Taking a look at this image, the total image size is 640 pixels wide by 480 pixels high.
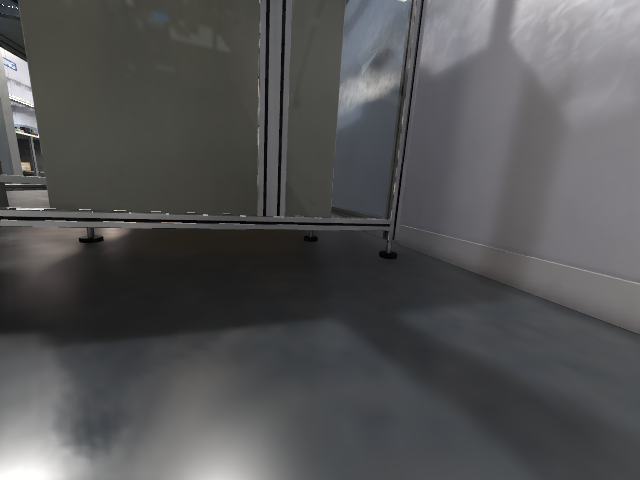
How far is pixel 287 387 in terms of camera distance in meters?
0.210

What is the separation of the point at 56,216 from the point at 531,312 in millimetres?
812

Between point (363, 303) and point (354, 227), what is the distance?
26.3 centimetres

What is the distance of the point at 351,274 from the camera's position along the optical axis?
0.511 m

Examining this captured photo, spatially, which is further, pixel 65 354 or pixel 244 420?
pixel 65 354

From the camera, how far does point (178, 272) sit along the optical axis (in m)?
0.462

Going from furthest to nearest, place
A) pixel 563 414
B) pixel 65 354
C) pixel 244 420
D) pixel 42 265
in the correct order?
pixel 42 265 > pixel 65 354 > pixel 563 414 > pixel 244 420

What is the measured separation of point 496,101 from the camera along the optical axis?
1.728ft

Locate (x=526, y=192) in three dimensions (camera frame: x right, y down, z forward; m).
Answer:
(0.398, -0.092, 0.472)

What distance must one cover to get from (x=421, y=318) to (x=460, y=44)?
0.690 m

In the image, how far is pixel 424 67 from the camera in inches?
28.87

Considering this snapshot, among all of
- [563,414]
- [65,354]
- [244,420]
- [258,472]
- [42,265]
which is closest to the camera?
[258,472]

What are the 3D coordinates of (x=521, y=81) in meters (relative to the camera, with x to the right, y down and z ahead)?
(0.395, -0.311, 0.480)

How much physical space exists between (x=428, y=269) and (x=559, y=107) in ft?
1.222

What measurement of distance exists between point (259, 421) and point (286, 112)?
20.27 inches

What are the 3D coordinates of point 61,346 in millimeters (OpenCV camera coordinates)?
(-257, 106, 243)

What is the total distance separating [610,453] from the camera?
17.1cm

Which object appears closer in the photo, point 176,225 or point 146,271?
point 146,271

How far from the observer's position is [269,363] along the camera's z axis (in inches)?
9.36

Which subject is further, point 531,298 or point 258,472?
point 531,298

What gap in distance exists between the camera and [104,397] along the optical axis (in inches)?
7.48

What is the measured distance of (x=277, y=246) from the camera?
0.716 meters

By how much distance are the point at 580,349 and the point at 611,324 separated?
0.136 m
